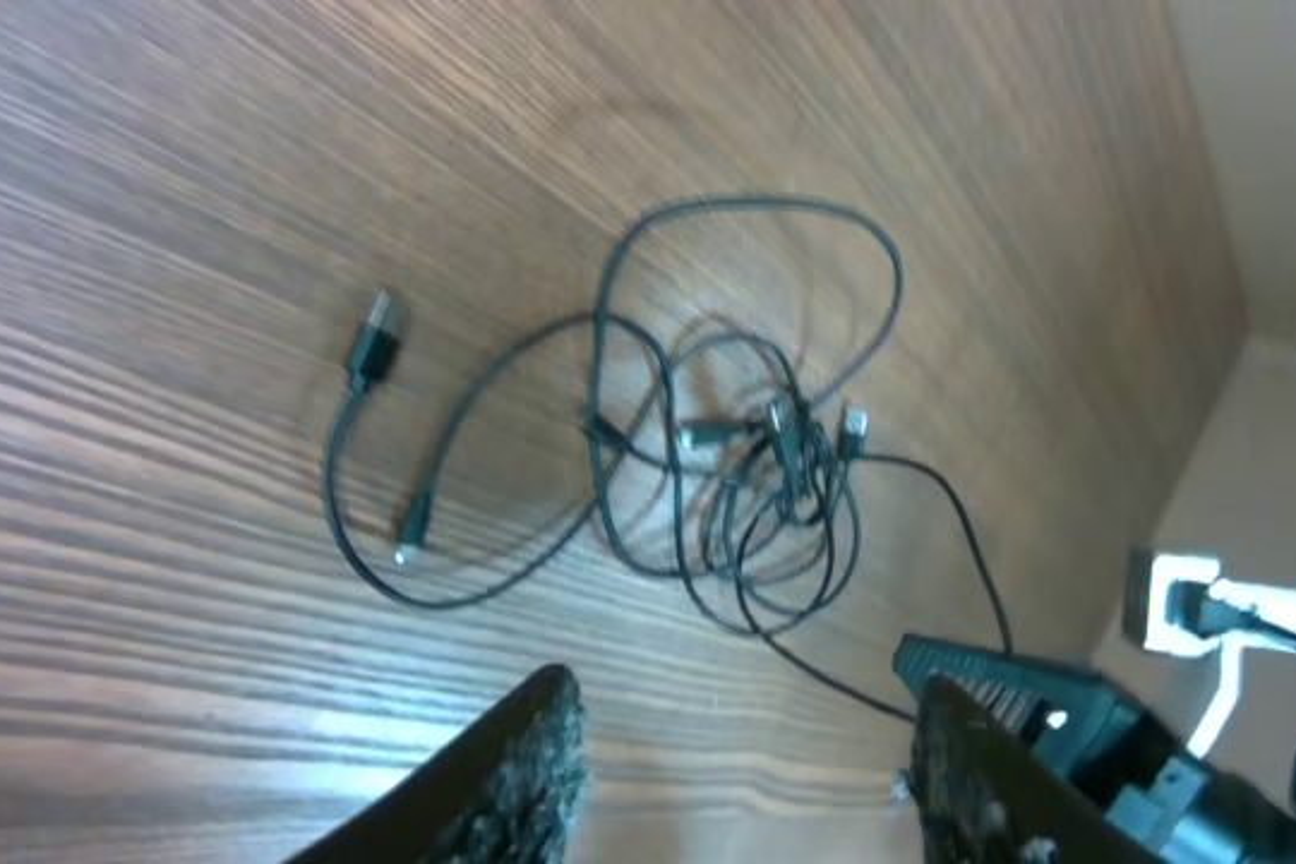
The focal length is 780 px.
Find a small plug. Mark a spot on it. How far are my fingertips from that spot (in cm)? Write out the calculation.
Where the fingertips would meet: at (749, 709), depth ≈ 9.5 cm
Small plug: at (380, 337), depth ≈ 26.9 cm
Ahead = object depth - fingertip depth = 26.9 - 9.5 = 17.4 cm
Right of the fingertips ≈ -13.0 cm
Down from the fingertips ≈ -6.7 cm
Total distance = √(ahead² + right² + down²) = √(17.4² + (-13.0)² + (-6.7)²) = 22.7 cm
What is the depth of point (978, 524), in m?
0.62
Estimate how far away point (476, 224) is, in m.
0.28
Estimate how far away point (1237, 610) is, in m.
0.29
